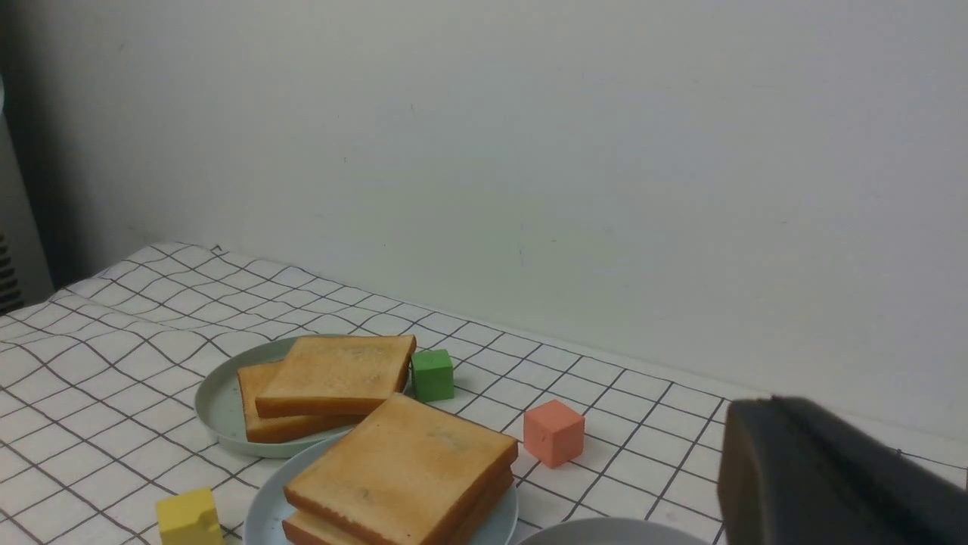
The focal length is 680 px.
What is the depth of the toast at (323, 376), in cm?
60.7
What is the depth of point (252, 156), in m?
0.880
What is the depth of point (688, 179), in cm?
60.7
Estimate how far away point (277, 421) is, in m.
0.576
